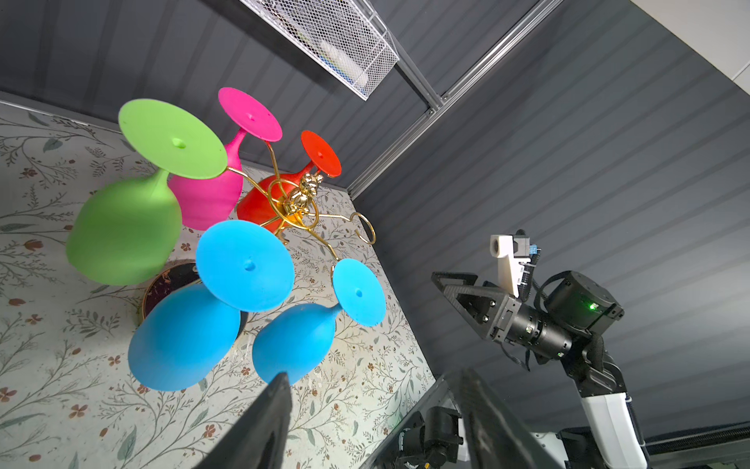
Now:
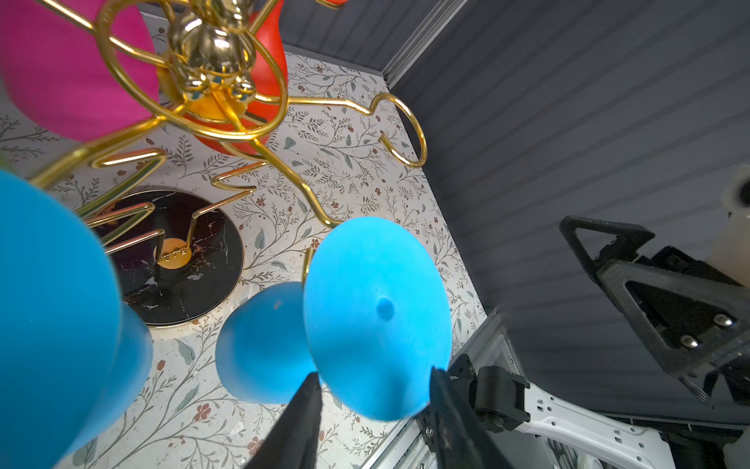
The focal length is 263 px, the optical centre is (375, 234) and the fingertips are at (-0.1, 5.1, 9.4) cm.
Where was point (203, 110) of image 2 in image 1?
[291, 218]
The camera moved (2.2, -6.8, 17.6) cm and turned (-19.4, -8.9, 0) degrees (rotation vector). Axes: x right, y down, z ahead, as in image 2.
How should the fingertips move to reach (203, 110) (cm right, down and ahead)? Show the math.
Match in image 1: (291, 218)
Lens distortion: small
Without the rotation = (291, 218) rotated by (19.4, 8.9, 0) degrees = (330, 125)
Parallax in x = 330 - 203 = 127 px
Pixels from centre = 330 - 375 = -45 px
Depth = (focal length * move right - pixels from centre * move ahead) / parallax = (263 * 2.2 - (-45) * 17.6) / 127 = (578.6 - (-792)) / 127 = 1370.6 / 127 = 10.8 cm
Right of the camera: about -7.1 cm
Down from the camera: about -4.8 cm
Offset = (right, down, depth) - fingertips = (-7.1, -4.8, 10.8) - (-0.1, 5.1, 9.4) = (-7.0, -9.9, 1.4) cm
Between the fingers? no
